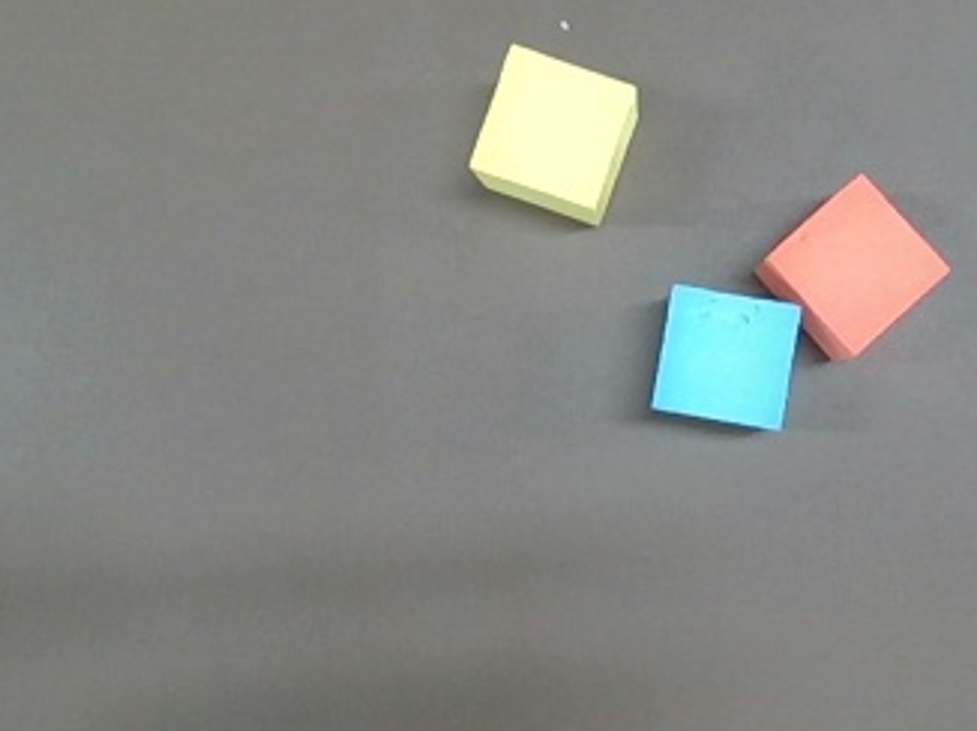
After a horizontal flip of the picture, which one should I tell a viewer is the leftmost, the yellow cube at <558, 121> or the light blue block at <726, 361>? the light blue block
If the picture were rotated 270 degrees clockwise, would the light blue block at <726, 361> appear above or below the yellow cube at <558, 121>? above
